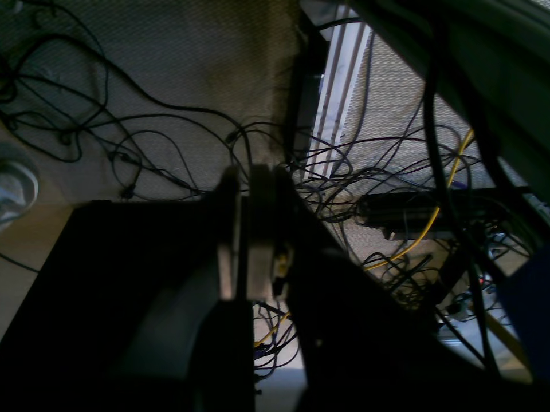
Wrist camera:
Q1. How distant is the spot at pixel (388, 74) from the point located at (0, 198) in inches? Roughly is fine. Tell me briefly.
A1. Straight line: 37 inches.

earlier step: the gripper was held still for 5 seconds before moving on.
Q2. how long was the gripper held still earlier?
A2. 5 seconds

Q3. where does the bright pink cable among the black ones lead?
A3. there's no bright pink cable that i can see, but there is a yellow one among the black ones.

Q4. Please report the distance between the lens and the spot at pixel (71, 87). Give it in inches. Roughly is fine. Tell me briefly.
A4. Around 24 inches.

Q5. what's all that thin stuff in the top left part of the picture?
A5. it's a tangle of dark cables.

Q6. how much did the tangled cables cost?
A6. can't tell from the photo

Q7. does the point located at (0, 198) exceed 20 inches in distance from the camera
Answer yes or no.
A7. Yes

